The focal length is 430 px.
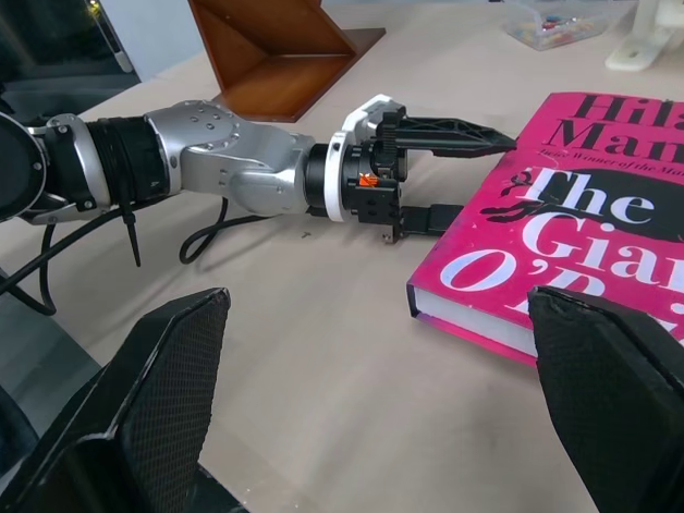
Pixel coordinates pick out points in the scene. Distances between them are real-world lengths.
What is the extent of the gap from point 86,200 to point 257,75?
443 millimetres

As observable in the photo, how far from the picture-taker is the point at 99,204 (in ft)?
0.887

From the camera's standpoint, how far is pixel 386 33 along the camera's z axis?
2.224ft

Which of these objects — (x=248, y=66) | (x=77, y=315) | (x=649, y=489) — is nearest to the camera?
(x=649, y=489)

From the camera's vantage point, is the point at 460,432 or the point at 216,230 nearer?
the point at 460,432

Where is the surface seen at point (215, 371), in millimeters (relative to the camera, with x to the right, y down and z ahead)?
(-27, 25, 90)

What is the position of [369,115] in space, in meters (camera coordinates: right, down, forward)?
(0.021, -0.105, 0.318)

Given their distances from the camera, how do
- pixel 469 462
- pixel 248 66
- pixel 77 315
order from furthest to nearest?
pixel 248 66 > pixel 77 315 > pixel 469 462

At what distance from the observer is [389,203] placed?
0.291 metres

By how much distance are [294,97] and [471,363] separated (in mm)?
429

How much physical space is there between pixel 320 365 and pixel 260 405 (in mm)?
45

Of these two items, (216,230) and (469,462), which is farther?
(216,230)

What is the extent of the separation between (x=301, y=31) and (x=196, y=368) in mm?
597

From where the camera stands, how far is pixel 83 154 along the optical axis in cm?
25.6

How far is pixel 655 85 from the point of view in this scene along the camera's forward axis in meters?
0.432

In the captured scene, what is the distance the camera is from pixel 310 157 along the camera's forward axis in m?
0.301

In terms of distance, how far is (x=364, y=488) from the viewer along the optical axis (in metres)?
0.222

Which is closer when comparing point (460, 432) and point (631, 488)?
point (631, 488)

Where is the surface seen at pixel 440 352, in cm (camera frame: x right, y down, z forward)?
(6.2, 6.0, 26.7)

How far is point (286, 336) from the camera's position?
0.297m

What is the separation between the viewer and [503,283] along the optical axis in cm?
22.5

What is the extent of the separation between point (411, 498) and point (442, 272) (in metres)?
0.118

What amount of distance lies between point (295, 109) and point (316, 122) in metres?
0.042
